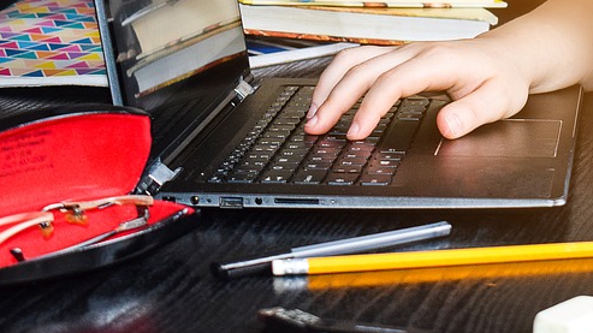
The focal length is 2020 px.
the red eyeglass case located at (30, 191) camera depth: 102.0 cm
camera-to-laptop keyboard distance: 114.5 cm
